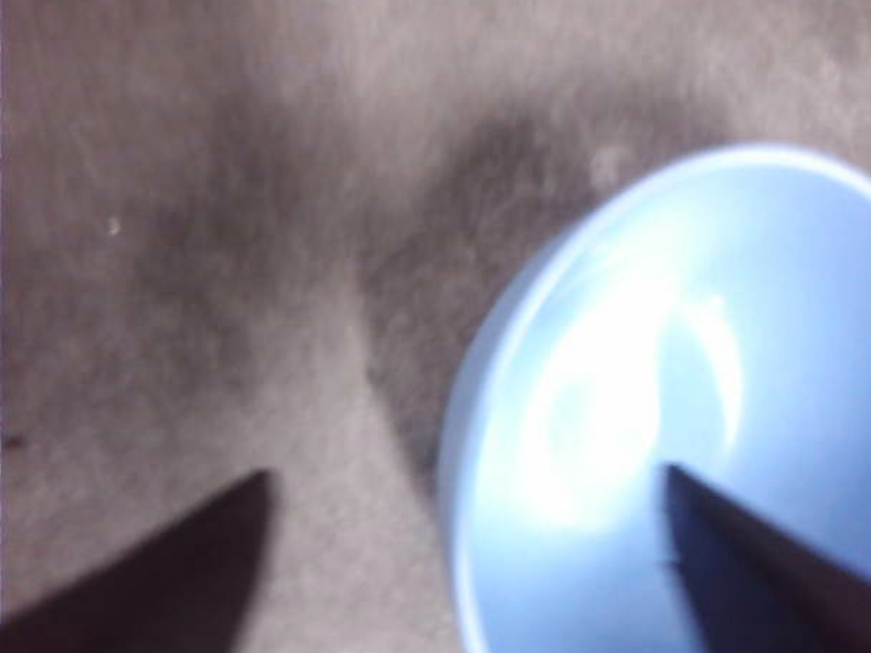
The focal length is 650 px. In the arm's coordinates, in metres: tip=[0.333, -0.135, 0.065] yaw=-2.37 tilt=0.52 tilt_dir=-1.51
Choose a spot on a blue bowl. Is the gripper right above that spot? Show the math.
Blue bowl: pixel (718, 325)
Going straight down, the gripper lands at: (439, 464)
Gap right in the picture ≈ 0.081 m
Gap up in the picture ≈ 0.032 m
Picture right, in the arm's axes = (cos(yaw), sin(yaw)) = (cos(-2.37), sin(-2.37)) = (-0.717, -0.697)
Picture up, in the arm's axes = (-sin(yaw), cos(yaw)) = (0.697, -0.717)
Move = gap right × picture right + gap up × picture up = 0.081 × (-0.717, -0.697) + 0.032 × (0.697, -0.717) = (-0.036, -0.079) m
Target = tip + move = (0.333, -0.135) + (-0.036, -0.079) = (0.297, -0.214) m
Distance to move = √((-0.036)² + (-0.079)²) = 0.087 m
Lined up (within 0.02 m)? 0.087 ≥ 0.02, so no
